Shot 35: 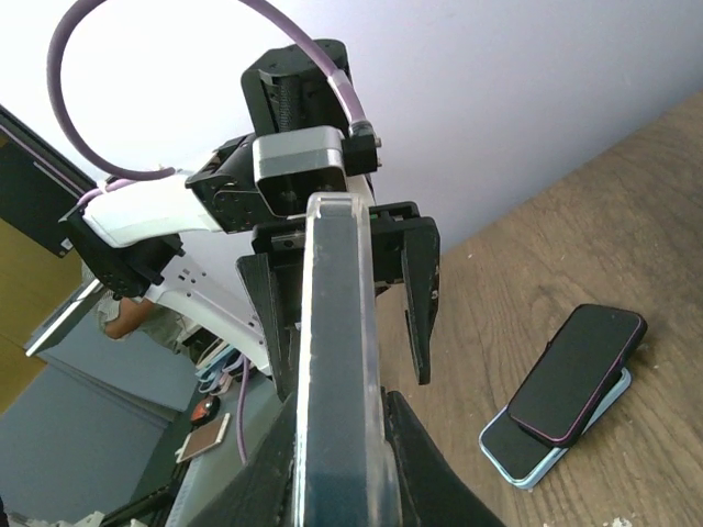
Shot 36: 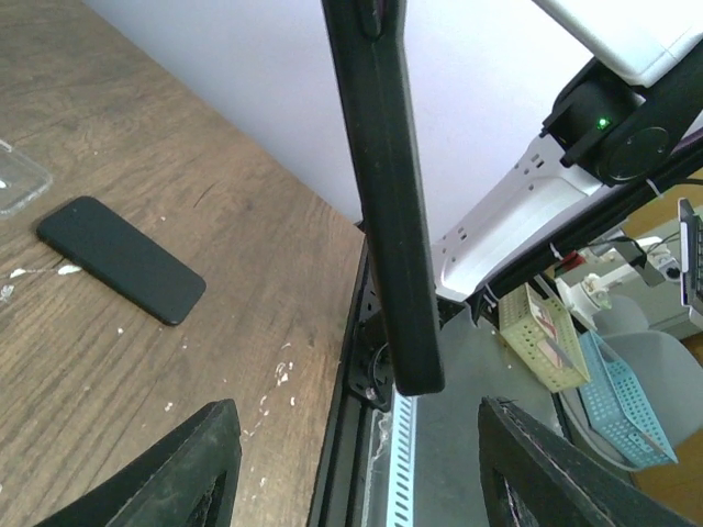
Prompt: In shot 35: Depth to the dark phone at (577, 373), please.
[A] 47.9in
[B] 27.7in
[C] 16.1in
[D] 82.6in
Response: C

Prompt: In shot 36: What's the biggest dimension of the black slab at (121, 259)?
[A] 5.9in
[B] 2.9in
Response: A

